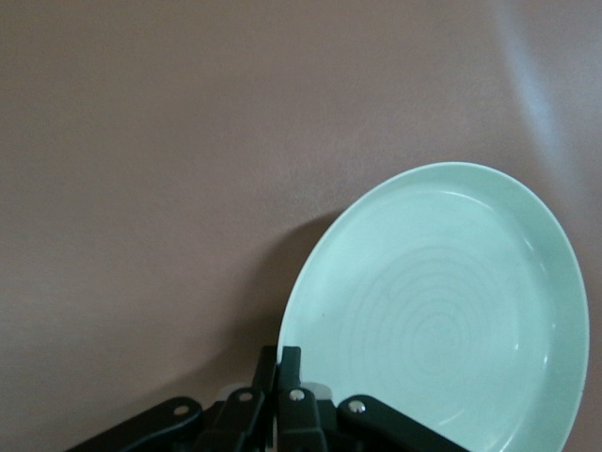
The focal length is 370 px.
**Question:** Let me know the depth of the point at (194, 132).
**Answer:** 19 centimetres

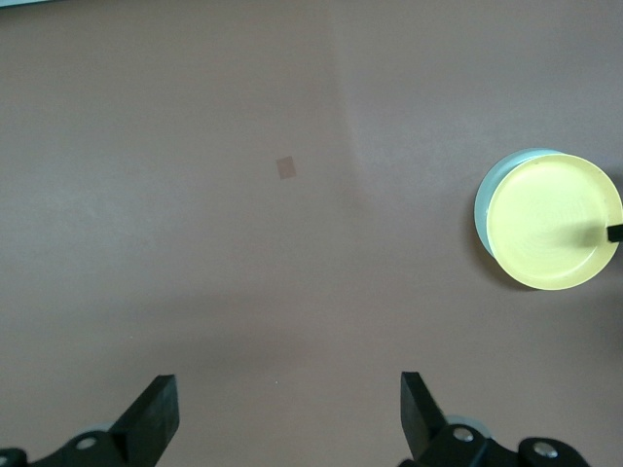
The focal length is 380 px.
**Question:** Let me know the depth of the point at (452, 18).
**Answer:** 53 centimetres

